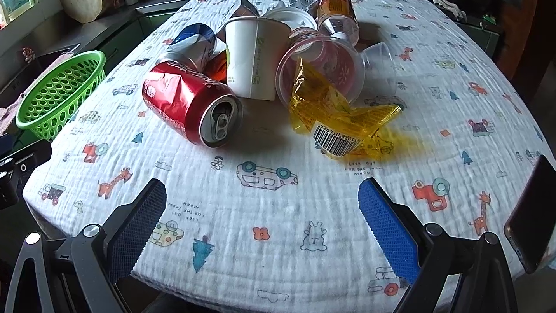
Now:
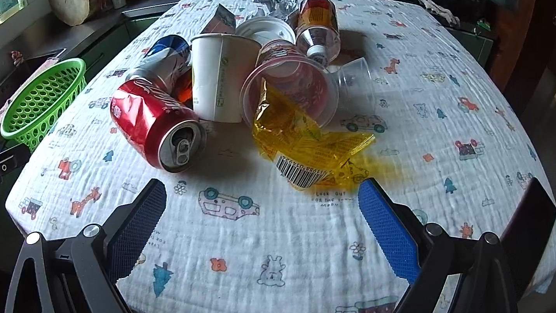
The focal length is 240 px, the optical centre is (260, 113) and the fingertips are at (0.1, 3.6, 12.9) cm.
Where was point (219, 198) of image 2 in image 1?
[257, 170]
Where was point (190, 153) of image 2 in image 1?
[228, 128]
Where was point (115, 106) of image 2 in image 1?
[148, 87]
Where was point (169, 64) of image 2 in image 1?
[199, 49]
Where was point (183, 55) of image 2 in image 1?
[211, 42]
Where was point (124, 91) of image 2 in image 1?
[158, 73]
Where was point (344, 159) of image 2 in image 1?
[373, 130]
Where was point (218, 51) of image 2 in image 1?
[254, 32]
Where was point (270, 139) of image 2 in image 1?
[308, 110]
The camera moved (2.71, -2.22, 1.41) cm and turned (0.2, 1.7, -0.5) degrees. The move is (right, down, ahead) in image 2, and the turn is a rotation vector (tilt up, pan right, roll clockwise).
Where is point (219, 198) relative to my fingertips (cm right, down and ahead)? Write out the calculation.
Match in image 1: (257, 170)
Lens distortion: too large to triangulate
Depth by eye ≈ 20.2 cm
Right of the camera ≈ -3.6 cm
Down from the camera ≈ 7.6 cm
Offset = (right, down, depth) - fingertips = (-3.6, 7.6, 20.2) - (0.1, 3.6, 12.9) = (-3.7, 4.0, 7.3) cm
Between the fingers? no
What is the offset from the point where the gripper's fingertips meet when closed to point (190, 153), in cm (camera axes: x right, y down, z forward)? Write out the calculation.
Match in image 1: (228, 128)
Lens distortion: small
With the camera's turn undone = (228, 128) rotated by (-0.2, -1.7, 0.5) degrees = (221, 129)
Parallax in x = 221 - 190 = 31 px
Pixels from centre = 221 - 260 = -39 px
Depth = (focal length · move right - pixels from centre · move ahead) / parallax = (240 · 2.71 - (-39) · 1.41) / 31 = (650.4 - (-54.99)) / 31 = 705.39 / 31 = 22.8 cm
Right of the camera ≈ -6.9 cm
Down from the camera ≈ 4.0 cm
Offset = (right, down, depth) - fingertips = (-6.9, 4.0, 22.8) - (0.1, 3.6, 12.9) = (-7.0, 0.4, 9.9) cm
Between the fingers? no
